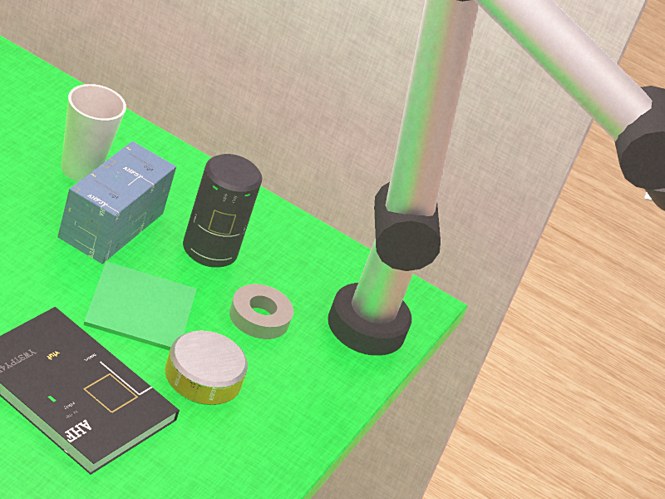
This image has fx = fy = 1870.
3D distance between the can at (222, 210) and the cup at (90, 128) (cm)	19
depth at the can at (222, 210) (cm)	210
the cup at (90, 128) depth value (cm)	215
point (175, 9) camera depth (cm)	249
distance from camera to point (91, 361) (cm)	196
depth at point (152, 213) (cm)	217
measured depth of point (302, 328) (cm)	212
